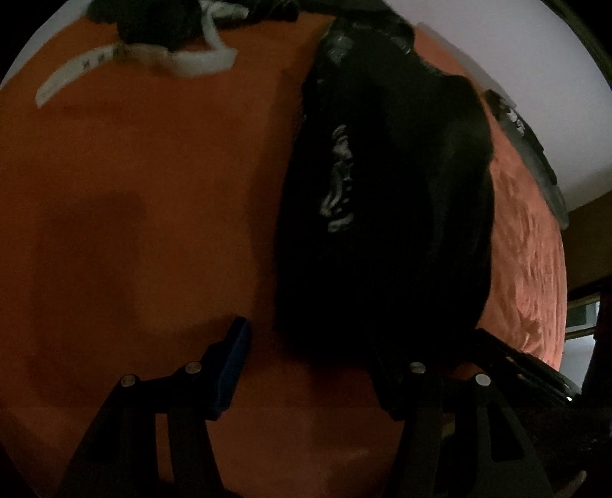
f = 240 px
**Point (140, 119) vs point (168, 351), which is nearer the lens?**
point (168, 351)

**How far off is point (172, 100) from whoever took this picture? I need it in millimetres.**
153 mm

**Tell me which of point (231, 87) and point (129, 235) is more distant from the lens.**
point (231, 87)

